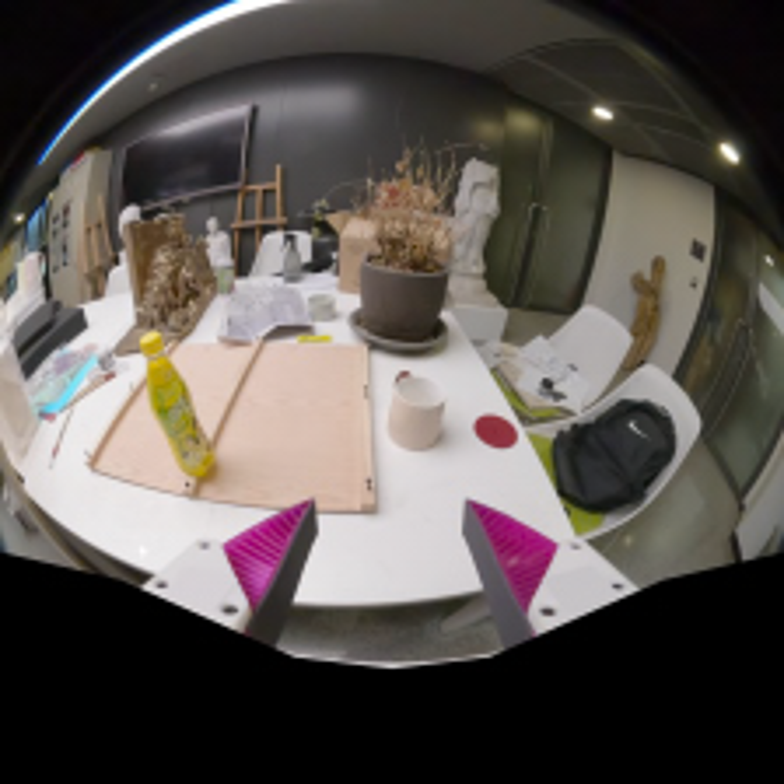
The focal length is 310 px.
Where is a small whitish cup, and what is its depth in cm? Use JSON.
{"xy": [418, 411], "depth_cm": 46.6}
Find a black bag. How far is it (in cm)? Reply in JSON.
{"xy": [617, 453], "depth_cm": 73.1}
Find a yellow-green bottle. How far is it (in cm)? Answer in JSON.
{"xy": [176, 407], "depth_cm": 31.4}
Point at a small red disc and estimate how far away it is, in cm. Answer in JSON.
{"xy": [495, 432], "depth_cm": 56.9}
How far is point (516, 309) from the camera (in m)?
3.476
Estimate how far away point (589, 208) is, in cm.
268.0
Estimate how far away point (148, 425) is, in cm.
46.3
